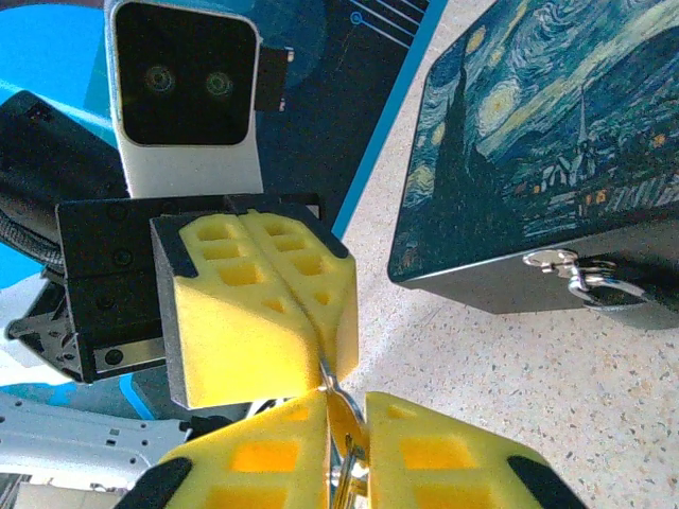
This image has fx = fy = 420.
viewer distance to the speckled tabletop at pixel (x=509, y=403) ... 10.1 in
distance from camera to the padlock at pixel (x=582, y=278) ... 6.7 in
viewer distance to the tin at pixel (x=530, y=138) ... 7.4 in
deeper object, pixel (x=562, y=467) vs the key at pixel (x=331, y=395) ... Pixel (x=562, y=467)
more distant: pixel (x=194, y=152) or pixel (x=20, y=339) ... Pixel (x=20, y=339)
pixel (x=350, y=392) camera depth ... 17.8 in
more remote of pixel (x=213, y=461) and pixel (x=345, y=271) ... Pixel (x=345, y=271)
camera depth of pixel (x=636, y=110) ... 5.6 in
